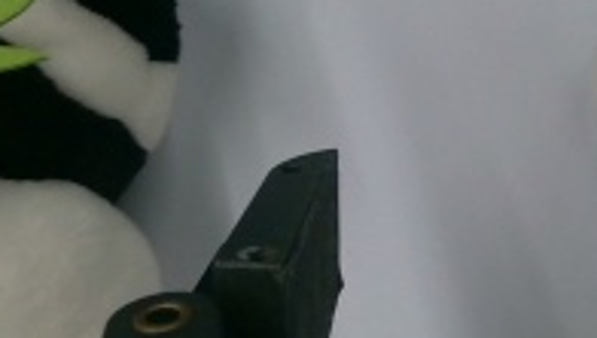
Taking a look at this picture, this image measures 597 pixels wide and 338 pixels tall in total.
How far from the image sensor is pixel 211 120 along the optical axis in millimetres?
298

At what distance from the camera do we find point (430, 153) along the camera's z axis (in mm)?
276

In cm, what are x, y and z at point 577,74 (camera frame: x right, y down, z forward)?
(12.3, -4.2, 27.6)

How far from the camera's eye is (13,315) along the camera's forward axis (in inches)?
7.34

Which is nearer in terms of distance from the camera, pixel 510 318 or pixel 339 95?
pixel 510 318

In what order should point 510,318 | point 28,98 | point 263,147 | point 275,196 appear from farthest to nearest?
point 263,147, point 510,318, point 28,98, point 275,196

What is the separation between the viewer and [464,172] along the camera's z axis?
271 mm

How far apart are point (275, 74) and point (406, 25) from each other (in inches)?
2.49

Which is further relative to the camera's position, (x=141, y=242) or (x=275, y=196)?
(x=141, y=242)

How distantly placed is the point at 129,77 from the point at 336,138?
0.093 m

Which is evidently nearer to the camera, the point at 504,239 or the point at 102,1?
the point at 102,1

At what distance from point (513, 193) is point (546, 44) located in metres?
0.073

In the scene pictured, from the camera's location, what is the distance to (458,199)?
267mm

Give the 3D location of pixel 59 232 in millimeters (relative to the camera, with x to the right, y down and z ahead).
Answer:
(-66, 18, 199)

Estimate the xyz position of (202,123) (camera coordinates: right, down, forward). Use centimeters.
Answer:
(-4.0, -2.0, 29.9)

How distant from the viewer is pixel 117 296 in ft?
0.676

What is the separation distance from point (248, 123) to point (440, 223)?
0.309ft

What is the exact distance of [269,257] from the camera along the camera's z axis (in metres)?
0.075

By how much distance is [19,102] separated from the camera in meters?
0.204

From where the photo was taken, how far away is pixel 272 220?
3.31 inches

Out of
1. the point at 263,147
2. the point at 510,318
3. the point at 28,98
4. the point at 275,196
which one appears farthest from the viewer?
the point at 263,147

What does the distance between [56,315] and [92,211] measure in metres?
0.034

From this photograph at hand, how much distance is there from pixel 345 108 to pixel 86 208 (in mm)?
121
